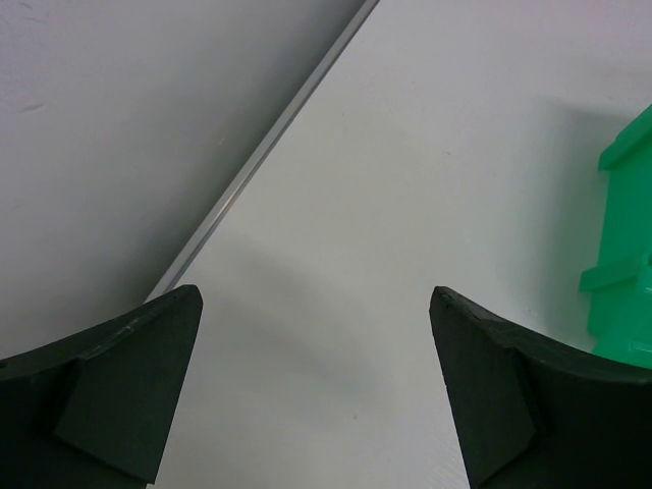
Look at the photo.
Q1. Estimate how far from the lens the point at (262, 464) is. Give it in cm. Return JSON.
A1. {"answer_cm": 26.6}

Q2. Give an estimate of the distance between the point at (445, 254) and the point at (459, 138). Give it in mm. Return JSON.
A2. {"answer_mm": 94}

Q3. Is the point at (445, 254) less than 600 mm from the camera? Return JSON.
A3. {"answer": true}

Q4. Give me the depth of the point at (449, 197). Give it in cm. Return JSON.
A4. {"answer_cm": 29.6}

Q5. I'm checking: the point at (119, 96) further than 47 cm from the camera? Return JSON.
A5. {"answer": false}

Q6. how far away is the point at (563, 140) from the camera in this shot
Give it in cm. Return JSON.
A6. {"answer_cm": 29.3}

